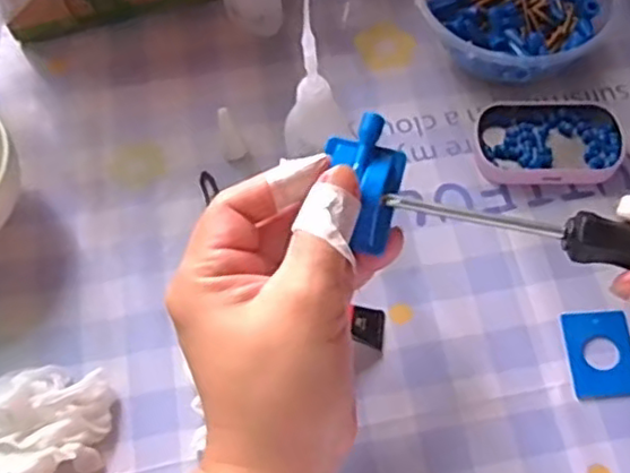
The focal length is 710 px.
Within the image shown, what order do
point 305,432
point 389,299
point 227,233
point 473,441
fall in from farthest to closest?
point 389,299
point 473,441
point 227,233
point 305,432

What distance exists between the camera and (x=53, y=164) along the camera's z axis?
40.5 centimetres

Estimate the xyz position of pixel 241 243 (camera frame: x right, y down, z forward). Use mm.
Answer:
(-28, 3, 276)

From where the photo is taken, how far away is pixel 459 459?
0.32m

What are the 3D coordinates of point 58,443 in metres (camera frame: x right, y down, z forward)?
(-0.112, 0.090, 0.317)

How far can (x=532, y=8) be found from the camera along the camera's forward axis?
0.41m

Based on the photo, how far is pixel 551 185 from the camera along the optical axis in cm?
37.8

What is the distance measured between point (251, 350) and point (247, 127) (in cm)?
19.8

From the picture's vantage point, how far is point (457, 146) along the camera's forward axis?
1.294 feet

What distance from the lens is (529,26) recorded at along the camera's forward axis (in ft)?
1.34

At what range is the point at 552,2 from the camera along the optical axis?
1.364ft

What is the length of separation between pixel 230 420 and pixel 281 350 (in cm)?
3.0

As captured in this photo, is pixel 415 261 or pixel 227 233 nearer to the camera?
pixel 227 233

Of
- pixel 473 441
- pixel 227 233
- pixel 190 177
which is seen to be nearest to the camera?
pixel 227 233

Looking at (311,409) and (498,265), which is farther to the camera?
(498,265)

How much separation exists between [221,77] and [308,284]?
21.3 centimetres

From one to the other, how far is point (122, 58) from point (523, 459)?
0.32m

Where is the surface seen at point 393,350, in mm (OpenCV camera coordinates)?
(38, 55, 342)

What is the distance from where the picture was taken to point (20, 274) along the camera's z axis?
375mm

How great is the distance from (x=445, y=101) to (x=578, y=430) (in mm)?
196

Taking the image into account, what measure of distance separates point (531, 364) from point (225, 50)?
25.3 centimetres

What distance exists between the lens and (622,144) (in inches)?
14.93

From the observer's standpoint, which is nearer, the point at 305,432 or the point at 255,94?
the point at 305,432
